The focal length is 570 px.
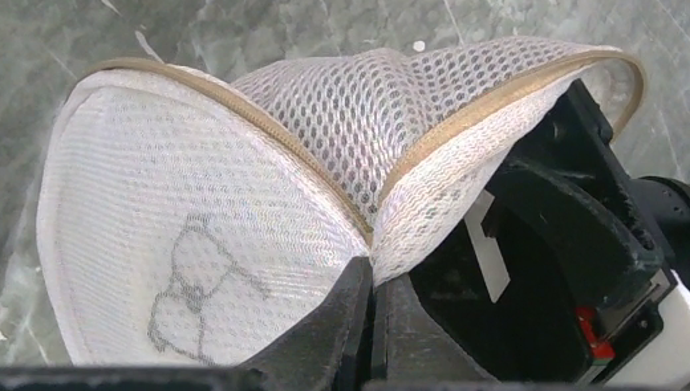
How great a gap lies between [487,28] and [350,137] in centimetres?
22.3

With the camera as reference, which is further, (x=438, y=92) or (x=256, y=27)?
(x=256, y=27)

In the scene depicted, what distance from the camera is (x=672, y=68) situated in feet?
1.228

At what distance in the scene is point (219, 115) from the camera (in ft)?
0.512

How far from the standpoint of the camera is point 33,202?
0.276 m

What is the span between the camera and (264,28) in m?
0.309

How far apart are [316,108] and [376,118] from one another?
0.060 ft

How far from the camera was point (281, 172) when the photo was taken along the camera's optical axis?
0.149 metres

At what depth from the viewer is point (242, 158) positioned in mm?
155

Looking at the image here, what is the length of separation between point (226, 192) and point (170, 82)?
3.4cm

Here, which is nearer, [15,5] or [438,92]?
[438,92]

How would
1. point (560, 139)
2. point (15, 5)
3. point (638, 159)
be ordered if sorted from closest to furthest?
1. point (560, 139)
2. point (15, 5)
3. point (638, 159)

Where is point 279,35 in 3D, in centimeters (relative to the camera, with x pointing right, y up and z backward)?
(-3.4, 8.5, -31.0)

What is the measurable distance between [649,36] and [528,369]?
0.282 m

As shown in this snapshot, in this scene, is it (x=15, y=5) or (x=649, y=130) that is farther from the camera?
(x=649, y=130)

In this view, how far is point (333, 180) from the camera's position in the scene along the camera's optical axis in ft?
0.490

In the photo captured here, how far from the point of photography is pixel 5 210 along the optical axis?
273mm

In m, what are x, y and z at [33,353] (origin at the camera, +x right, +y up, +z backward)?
(-0.139, -0.071, -0.271)

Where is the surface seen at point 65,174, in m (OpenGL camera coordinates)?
(-0.093, 0.007, -0.202)

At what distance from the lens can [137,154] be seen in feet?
0.586

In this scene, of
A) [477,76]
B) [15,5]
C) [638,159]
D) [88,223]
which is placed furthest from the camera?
[638,159]

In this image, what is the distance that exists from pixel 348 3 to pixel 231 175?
195 millimetres

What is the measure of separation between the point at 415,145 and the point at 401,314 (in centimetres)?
4.7
